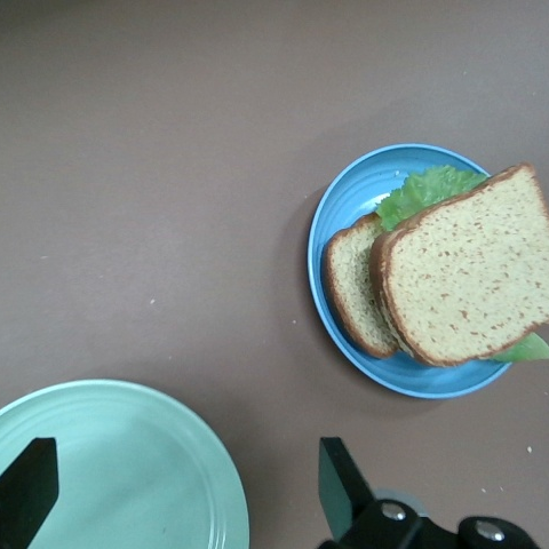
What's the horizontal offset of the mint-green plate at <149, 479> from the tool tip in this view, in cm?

3.6 left

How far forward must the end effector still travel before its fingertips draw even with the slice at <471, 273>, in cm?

14.5

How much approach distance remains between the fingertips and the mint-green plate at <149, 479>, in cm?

12.2

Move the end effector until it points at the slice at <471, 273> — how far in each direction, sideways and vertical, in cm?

18.5 right / 5.4 up

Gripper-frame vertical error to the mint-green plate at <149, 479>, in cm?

8.2 down

